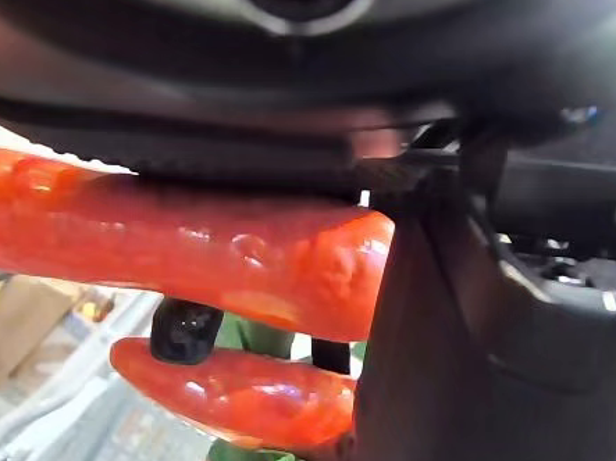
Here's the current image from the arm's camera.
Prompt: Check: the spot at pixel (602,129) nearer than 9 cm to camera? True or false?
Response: true

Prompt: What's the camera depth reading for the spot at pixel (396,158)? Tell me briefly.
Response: Around 7.2 cm.

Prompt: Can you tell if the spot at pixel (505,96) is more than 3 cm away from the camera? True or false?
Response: true

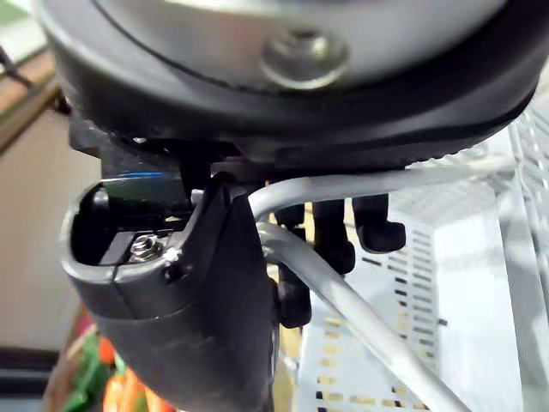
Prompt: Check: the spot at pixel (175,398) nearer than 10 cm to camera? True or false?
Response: true

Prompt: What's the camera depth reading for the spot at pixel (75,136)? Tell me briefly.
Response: Around 6.0 cm.

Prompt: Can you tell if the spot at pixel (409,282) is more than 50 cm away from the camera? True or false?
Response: false

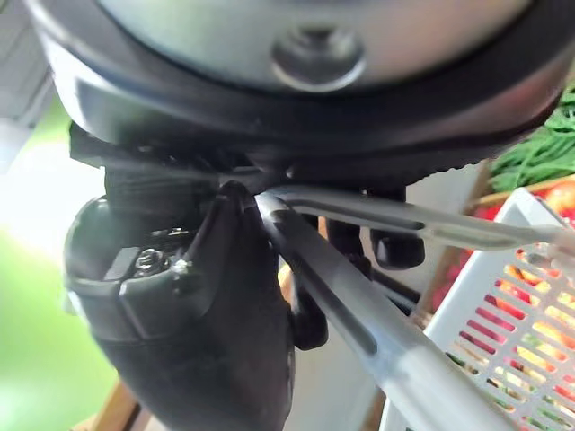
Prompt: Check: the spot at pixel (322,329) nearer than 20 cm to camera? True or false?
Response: true

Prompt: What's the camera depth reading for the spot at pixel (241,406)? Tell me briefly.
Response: Around 6.7 cm.

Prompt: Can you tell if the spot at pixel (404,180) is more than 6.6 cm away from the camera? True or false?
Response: true

